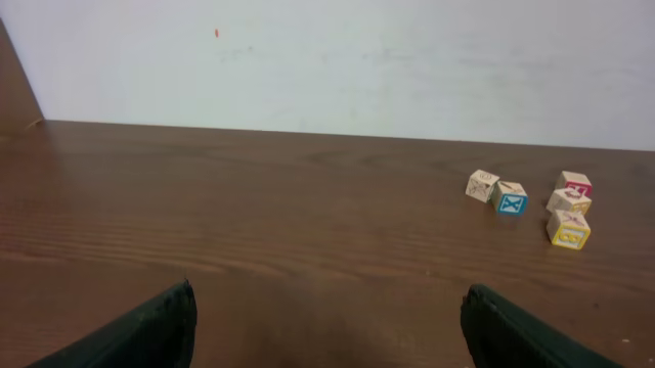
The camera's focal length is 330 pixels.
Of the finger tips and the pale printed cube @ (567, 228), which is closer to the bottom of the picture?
the finger tips
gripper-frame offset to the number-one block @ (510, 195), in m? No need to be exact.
0.22 meters to the right; 0.12 meters down; 0.29 meters forward
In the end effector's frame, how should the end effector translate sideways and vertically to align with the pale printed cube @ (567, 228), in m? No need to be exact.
0.26 meters to the right; 0.13 meters down
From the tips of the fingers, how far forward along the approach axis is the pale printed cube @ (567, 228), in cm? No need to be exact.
23 centimeters
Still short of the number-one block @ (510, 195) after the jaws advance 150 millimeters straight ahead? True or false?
true
